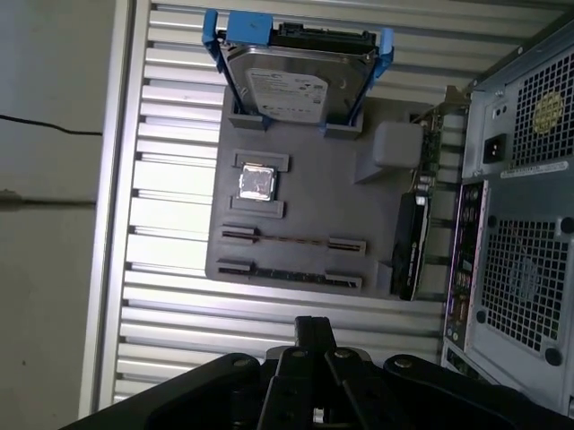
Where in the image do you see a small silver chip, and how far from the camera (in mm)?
(257,184), 353 mm

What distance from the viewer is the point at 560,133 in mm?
250

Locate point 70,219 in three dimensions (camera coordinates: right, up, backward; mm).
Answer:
(-716, -4, -1159)

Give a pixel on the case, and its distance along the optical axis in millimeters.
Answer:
[520, 260], 259 millimeters

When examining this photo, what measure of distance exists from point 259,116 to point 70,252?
108.7 centimetres

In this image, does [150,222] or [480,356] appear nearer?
[480,356]

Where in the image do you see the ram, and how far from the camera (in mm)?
(291, 238), 364 mm

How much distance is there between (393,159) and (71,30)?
4.430ft

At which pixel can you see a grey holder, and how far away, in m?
[305, 192], 0.364 m

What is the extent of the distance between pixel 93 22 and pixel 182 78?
3.523 ft

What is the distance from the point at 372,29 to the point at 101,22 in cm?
115.0

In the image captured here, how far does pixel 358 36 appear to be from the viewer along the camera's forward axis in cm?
21.6

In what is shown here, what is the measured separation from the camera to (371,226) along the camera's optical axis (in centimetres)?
36.3

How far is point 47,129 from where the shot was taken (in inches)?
45.75

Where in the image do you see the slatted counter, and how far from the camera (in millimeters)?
(171, 225), 373 millimeters

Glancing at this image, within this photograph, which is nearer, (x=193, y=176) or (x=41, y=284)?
(x=193, y=176)

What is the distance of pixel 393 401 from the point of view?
8.2 centimetres

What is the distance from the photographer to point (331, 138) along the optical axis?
1.188ft

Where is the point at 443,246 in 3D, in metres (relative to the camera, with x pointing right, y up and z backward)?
(0.165, -0.030, -0.373)

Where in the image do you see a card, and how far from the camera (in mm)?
[410,252], 294 mm

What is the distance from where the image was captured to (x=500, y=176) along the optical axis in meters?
0.295

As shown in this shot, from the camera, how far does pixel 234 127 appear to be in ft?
1.186

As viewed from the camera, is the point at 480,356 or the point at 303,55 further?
the point at 480,356
